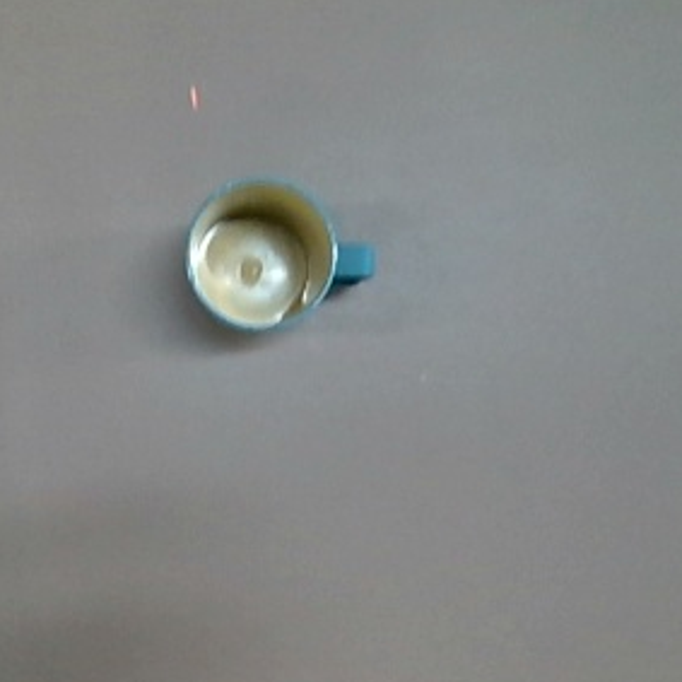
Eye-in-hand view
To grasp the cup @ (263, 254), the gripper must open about 3.6 inches.
